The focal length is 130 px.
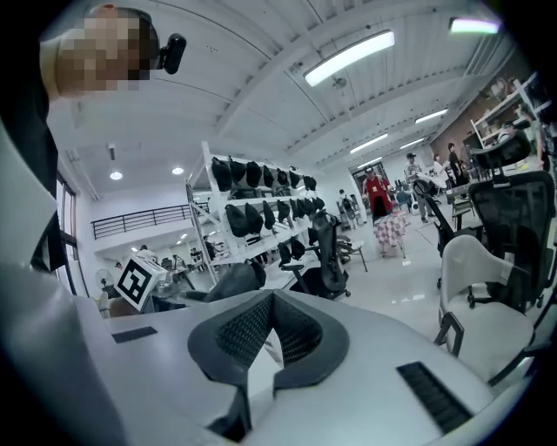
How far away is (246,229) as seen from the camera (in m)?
0.95

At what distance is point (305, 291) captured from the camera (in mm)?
1165

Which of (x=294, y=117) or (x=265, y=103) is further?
(x=294, y=117)

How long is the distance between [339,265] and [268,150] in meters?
2.56

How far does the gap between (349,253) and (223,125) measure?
2683mm

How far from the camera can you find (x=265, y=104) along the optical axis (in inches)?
62.39

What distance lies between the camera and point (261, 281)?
883mm

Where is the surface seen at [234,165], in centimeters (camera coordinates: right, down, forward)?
(-35.2, -48.7, 103.1)

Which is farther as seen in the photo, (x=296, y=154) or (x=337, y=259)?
(x=296, y=154)

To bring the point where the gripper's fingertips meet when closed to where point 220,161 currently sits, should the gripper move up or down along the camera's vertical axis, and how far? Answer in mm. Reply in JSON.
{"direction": "up", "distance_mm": 541}

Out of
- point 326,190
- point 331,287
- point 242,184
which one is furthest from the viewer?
point 326,190

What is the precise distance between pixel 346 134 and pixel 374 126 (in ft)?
3.06

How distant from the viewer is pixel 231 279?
8.58 inches

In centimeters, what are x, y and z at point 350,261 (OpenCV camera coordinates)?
(145.5, 76.6, 234.2)

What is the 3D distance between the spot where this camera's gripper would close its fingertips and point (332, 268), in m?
1.24

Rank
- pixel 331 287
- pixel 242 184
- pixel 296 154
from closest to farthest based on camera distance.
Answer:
1. pixel 331 287
2. pixel 242 184
3. pixel 296 154

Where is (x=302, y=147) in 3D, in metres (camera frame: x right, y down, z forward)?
(0.632, -1.824, 2.913)

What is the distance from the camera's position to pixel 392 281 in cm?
126.5

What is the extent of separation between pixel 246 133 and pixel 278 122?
24.69 inches

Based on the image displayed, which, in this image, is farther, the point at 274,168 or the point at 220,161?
the point at 274,168

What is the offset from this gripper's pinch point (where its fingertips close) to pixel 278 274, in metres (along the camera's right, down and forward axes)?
(0.034, 0.494, 1.227)

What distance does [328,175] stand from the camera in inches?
182.90

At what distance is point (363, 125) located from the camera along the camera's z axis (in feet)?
8.64

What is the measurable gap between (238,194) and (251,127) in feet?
5.11

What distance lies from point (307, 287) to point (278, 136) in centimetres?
279.4

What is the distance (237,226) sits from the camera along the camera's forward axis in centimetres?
88.8

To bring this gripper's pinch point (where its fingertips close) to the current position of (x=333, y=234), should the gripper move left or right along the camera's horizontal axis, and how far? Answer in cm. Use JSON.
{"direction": "right", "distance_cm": 62.9}
